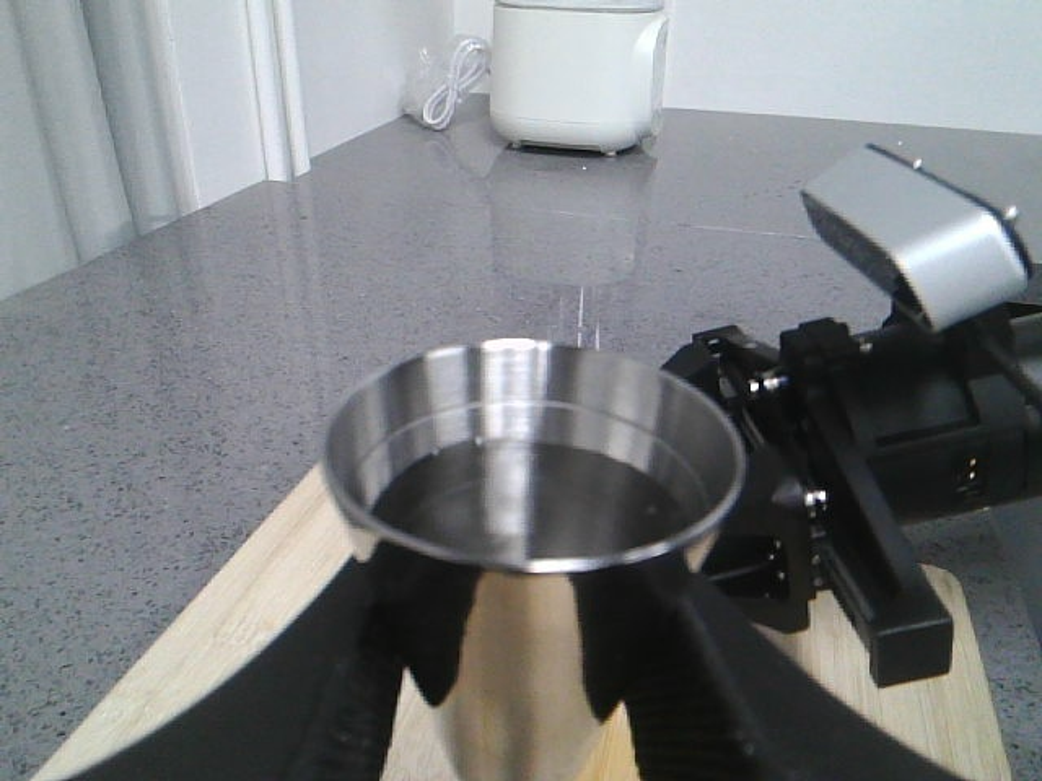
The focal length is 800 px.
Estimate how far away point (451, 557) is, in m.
0.076
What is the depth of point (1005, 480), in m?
0.240
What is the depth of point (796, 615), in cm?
23.6
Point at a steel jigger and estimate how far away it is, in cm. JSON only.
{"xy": [528, 488], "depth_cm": 11.2}
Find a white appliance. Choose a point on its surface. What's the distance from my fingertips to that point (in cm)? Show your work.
Where the fingertips would meet: at (519, 586), depth: about 11.6 cm
White appliance: at (577, 74), depth: about 94.0 cm
Forward = object depth - fingertip depth = 94.0 - 11.6 = 82.4 cm
Right of the fingertips: about 6.5 cm
Down from the fingertips: about -36.4 cm
Total distance = sqrt(forward^2 + right^2 + down^2) = sqrt(82.4^2 + 6.5^2 + (-36.4)^2) = 90.3 cm
